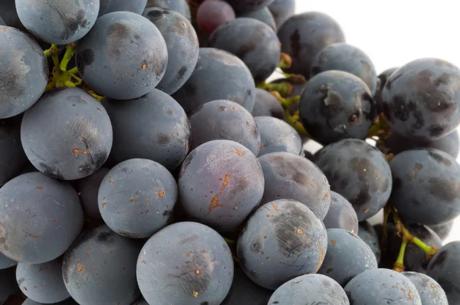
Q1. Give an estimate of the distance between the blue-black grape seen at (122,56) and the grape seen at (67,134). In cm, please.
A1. Approximately 2cm.

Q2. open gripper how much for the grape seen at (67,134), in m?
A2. Something like 0.02m.

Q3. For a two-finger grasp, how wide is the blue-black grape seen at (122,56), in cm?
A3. Close to 2cm.

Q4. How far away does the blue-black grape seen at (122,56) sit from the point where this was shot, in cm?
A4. Its depth is about 15cm.

